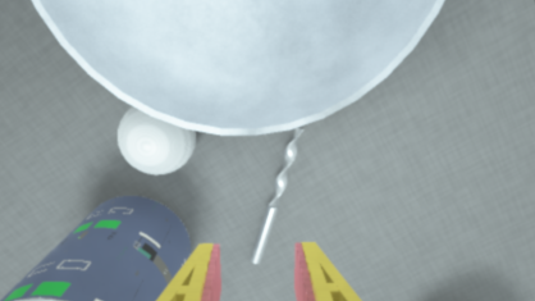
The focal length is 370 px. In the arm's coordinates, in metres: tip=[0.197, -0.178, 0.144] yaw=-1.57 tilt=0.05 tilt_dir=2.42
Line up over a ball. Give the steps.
Ball: at (154, 142)
Spot straight below the gripper: (262, 157)
Error right in the image ≈ -0.055 m
Error up in the image ≈ 0.021 m
Image right, in the arm's axes = (cos(yaw), sin(yaw)) = (cos(-1.57), sin(-1.57)) = (0.001, -1.000)
Image up, in the arm's axes = (-sin(yaw), cos(yaw)) = (1.000, 0.001)
Move = error right × image right + error up × image up = -0.055 × (0.001, -1.000) + 0.021 × (1.000, 0.001) = (0.021, 0.055) m
New position = tip + move = (0.197, -0.178) + (0.021, 0.055) = (0.218, -0.123) m
Length of the move = √(0.021² + 0.055²) = 0.059 m
Lined up already (within 0.02 m)? 0.059 ≥ 0.02, so no
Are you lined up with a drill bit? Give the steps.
Drill bit: at (274, 201)
Spot straight below the gripper: (262, 157)
Error right in the image ≈ 0.008 m
Error up in the image ≈ -0.028 m
Image right, in the arm's axes = (cos(yaw), sin(yaw)) = (cos(-1.57), sin(-1.57)) = (0.001, -1.000)
Image up, in the arm's axes = (-sin(yaw), cos(yaw)) = (1.000, 0.001)
Move = error right × image right + error up × image up = 0.008 × (0.001, -1.000) + (-0.028) × (1.000, 0.001) = (-0.028, -0.008) m
New position = tip + move = (0.197, -0.178) + (-0.028, -0.008) = (0.169, -0.186) m
Length of the move = √((-0.028)² + (-0.008)²) = 0.029 m
Lined up (within 0.02 m)? 0.029 ≥ 0.02, so no
